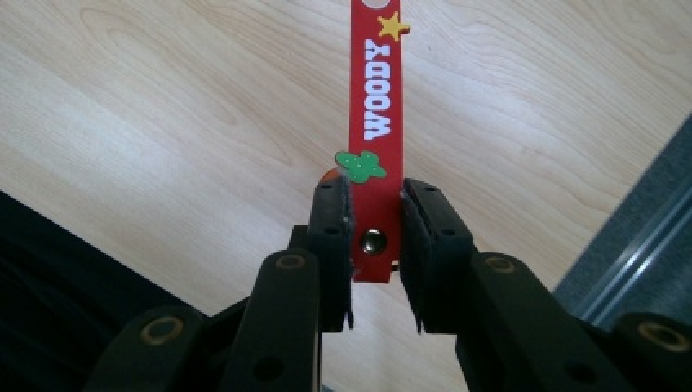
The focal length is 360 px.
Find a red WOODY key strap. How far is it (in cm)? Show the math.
Position in the image: (371, 164)
Edges: (350, 139), (402, 141)
Size in pixels = √((402 - 350)² + (141 - 139)²) = 52 px
Actual size ≈ 1.4 cm
Depth = focal length × actual size / size in pixels = 360 × 1.4 / 52 = 9.7 cm
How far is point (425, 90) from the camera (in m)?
0.258
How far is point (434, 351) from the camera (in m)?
0.294
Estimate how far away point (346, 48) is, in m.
0.250
